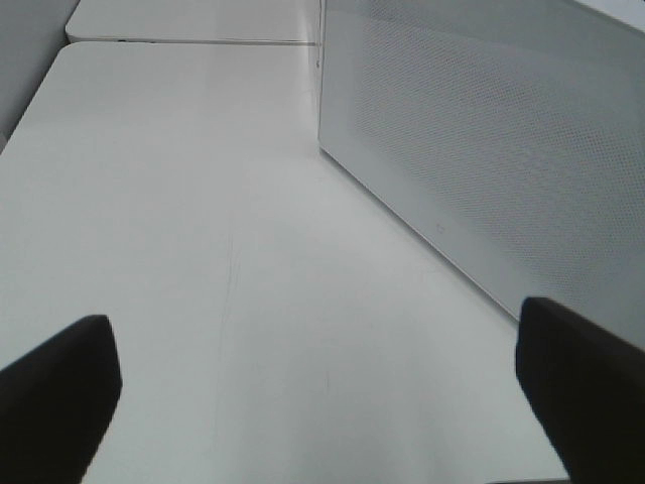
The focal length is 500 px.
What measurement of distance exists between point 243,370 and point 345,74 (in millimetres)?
263

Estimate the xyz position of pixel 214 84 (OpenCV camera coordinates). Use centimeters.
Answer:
(-13.2, -16.8, 61.7)

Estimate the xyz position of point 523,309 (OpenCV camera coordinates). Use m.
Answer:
(0.048, 0.021, 0.119)

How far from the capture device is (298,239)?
1.497 ft

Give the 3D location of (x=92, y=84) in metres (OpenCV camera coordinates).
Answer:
(-0.279, -0.166, 0.613)

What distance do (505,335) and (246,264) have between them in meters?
0.22

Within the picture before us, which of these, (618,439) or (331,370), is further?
(331,370)

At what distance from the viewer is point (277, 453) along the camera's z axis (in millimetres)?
333

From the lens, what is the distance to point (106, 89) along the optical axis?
607 mm

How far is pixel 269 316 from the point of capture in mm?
403

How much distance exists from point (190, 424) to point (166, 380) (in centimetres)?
3.8

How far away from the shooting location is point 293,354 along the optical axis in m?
0.38

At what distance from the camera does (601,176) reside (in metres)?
0.28

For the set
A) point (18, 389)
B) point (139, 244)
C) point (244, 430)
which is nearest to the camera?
point (18, 389)

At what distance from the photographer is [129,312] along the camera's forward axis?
0.40m

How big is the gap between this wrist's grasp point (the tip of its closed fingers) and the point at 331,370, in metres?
0.27

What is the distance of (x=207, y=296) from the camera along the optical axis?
0.41 meters

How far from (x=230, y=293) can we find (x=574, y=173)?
0.27 meters

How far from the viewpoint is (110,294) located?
1.358 ft

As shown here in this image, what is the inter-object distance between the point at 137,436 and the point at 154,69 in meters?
0.46

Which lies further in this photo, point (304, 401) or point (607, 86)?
point (304, 401)

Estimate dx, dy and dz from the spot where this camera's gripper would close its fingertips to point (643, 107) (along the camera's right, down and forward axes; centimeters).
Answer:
(16.0, -8.8, 12.8)

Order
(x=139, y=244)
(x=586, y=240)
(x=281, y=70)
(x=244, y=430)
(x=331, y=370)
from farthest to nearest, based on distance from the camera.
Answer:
(x=281, y=70) → (x=139, y=244) → (x=331, y=370) → (x=244, y=430) → (x=586, y=240)

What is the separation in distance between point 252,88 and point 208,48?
0.11 meters

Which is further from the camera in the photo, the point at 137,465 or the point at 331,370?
the point at 331,370

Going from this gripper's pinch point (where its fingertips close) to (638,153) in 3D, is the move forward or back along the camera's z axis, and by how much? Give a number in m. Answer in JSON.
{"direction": "forward", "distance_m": 0.140}

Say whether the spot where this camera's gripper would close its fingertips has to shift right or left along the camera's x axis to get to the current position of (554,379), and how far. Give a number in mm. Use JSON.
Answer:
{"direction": "right", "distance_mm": 50}
